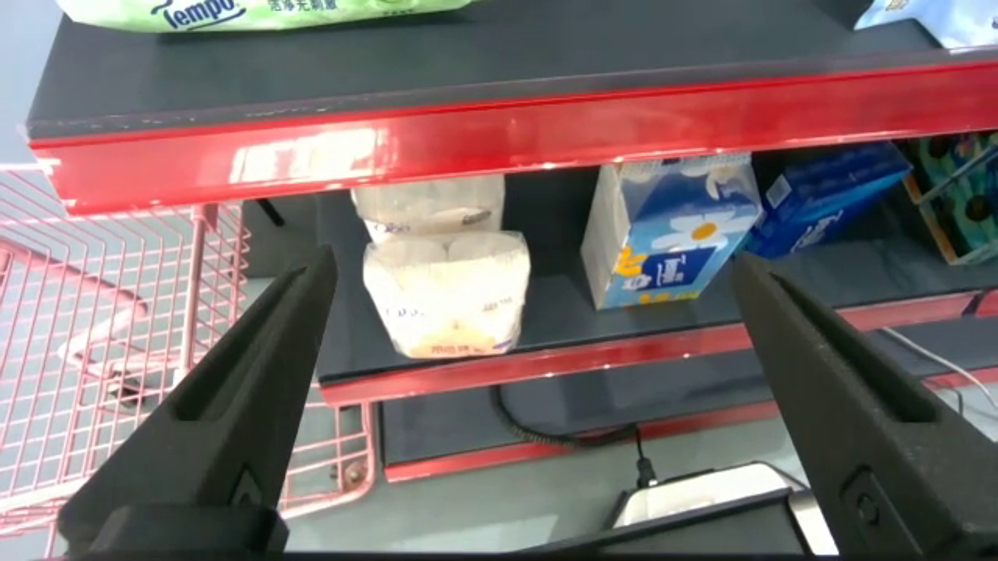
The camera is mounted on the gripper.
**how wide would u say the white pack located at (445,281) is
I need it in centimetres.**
Maybe 15.0 centimetres.

